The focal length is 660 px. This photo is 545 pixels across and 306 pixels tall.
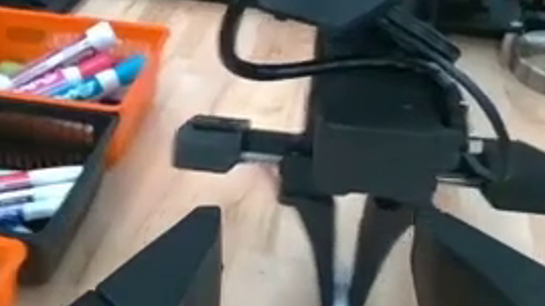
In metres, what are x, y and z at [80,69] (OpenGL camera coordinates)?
(-0.138, 0.060, -0.467)

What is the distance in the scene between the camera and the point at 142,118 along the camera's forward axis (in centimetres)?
48.1

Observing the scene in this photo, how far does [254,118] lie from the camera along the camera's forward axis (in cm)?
49.8

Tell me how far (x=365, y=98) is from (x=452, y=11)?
380 mm

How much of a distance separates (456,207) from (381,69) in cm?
17.4

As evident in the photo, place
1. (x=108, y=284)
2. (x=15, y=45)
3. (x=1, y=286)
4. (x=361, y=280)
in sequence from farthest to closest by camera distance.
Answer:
(x=15, y=45), (x=361, y=280), (x=1, y=286), (x=108, y=284)

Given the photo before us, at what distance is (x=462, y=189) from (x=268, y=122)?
14.8 cm

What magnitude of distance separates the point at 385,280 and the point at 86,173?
0.179 meters

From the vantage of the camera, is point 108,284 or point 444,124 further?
point 444,124

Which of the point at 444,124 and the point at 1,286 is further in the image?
the point at 1,286

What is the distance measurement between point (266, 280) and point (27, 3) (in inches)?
13.23

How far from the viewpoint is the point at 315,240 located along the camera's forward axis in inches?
13.32

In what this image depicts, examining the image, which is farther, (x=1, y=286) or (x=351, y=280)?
(x=351, y=280)

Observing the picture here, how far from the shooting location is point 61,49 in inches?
18.46

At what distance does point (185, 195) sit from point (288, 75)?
0.153m

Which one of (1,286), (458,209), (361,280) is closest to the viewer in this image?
(1,286)

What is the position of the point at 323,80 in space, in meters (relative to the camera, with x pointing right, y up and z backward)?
(0.022, 0.032, -0.289)

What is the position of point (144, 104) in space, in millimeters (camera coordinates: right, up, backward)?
(-93, 36, -474)

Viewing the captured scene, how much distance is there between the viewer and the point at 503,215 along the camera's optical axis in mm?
426

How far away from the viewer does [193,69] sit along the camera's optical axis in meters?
0.549

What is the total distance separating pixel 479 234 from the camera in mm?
95

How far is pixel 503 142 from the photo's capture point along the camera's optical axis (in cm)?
30.9

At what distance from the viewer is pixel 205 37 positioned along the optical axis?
0.596 meters
